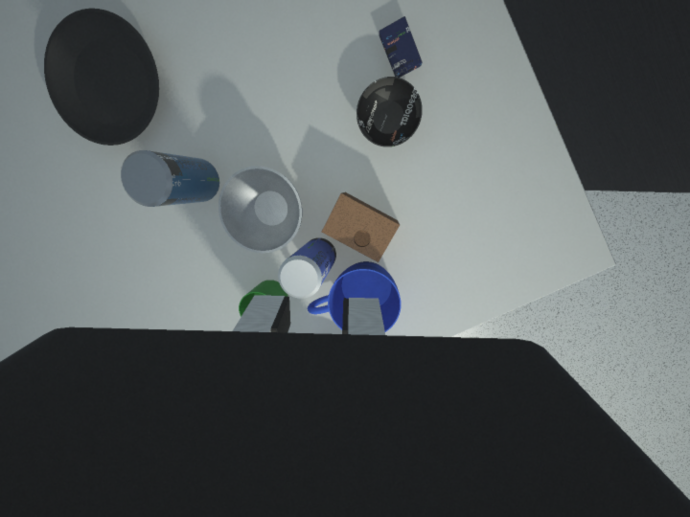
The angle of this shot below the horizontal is 75 deg.
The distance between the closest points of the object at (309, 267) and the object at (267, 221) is 1.6 centimetres.
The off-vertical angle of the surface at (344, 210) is 90 deg.
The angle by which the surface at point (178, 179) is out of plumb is 0 deg.
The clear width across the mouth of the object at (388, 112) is 8.2 centimetres.
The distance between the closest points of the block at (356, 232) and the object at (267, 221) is 3.2 centimetres.
